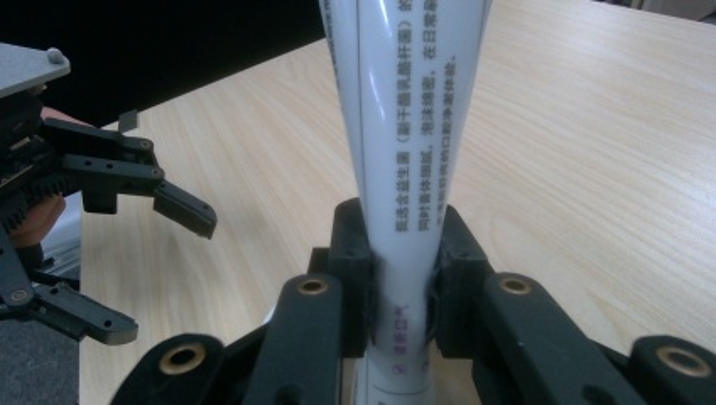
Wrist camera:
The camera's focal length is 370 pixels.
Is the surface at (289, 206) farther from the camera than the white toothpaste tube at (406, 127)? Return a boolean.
true
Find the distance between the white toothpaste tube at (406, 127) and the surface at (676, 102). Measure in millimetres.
340 millimetres
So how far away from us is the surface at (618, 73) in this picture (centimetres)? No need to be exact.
33 centimetres
